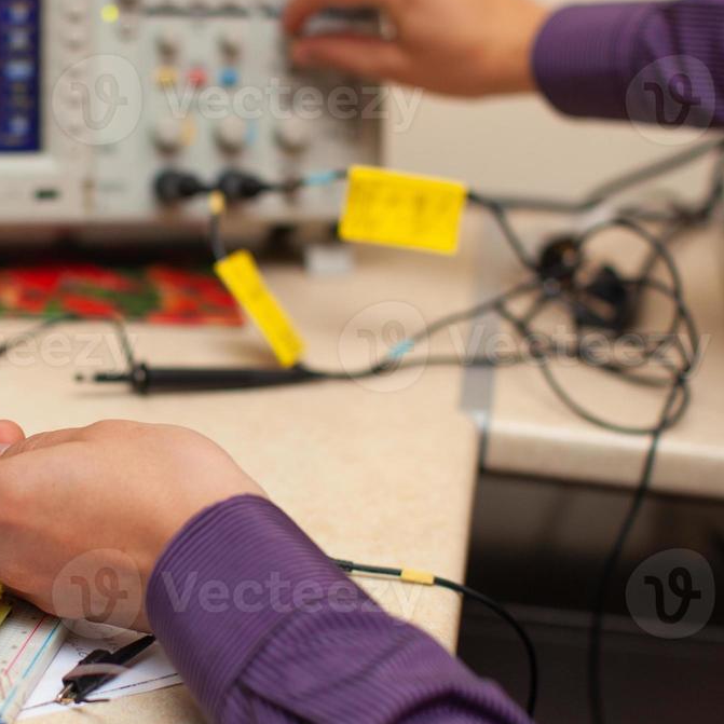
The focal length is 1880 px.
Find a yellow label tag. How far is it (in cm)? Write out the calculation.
Location: (401, 210)
Endpoints: (343, 203), (462, 219)
Apparent span = sqrt((462 - 343)^2 + (219 - 203)^2) = 120 px
Physical span: about 6.0 cm
Depth = focal length * physical span / apparent span = 1880 * 6.0 / 120 = 94.0 cm
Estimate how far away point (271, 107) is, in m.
1.006
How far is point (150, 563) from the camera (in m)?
0.661
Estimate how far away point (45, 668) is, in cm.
67.2
